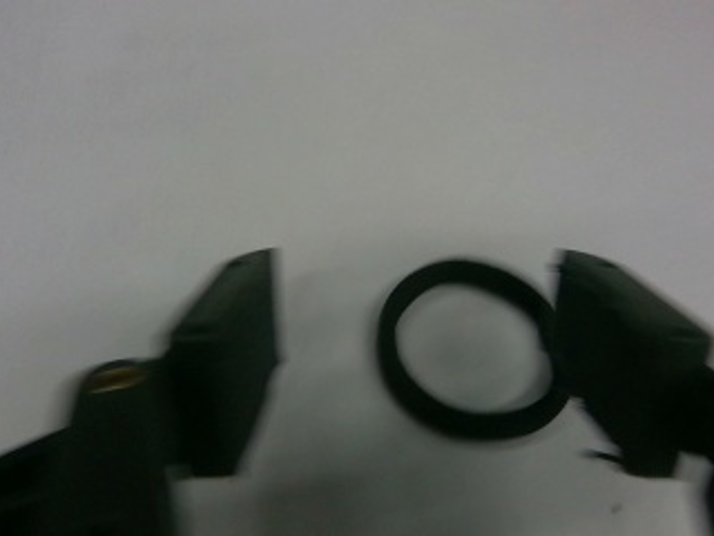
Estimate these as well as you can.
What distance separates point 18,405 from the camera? ~12.5 cm
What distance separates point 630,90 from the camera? ~17.8 cm
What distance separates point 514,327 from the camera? ~13.1 cm
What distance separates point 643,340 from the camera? ~6.8 cm
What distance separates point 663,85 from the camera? ~17.9 cm
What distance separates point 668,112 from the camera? ~17.1 cm
